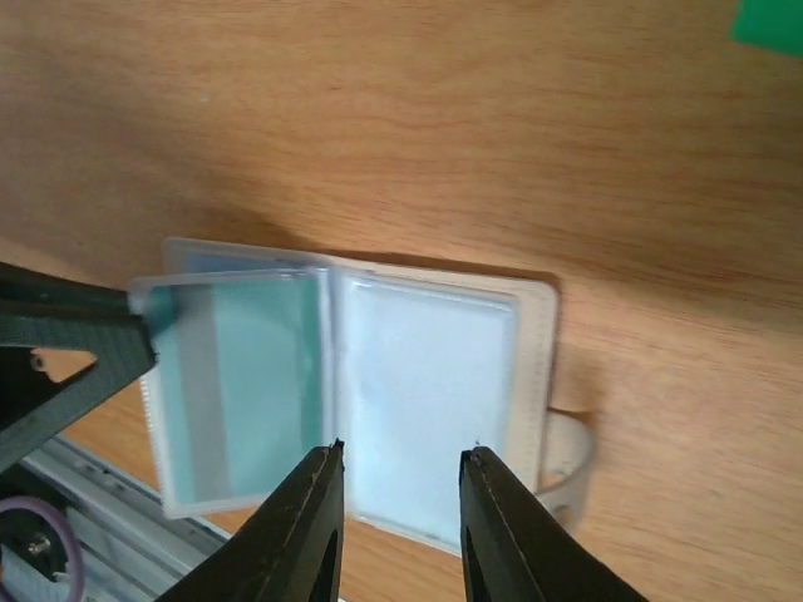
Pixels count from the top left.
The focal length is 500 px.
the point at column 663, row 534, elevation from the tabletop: 0 cm.
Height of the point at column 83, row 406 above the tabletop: 7 cm.
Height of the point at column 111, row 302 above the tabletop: 5 cm.
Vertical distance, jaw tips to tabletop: 7 cm.
